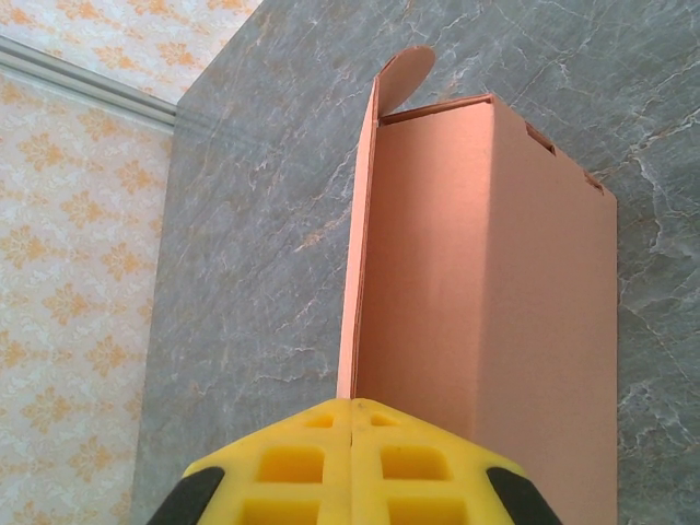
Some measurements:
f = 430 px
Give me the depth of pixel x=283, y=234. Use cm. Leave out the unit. 37
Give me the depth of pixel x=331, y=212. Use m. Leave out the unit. 0.32
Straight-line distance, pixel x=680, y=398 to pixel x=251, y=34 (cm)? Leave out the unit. 53
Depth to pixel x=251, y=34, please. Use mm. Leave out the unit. 499
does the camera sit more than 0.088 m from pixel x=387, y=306 Yes
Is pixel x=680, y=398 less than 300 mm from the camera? Yes
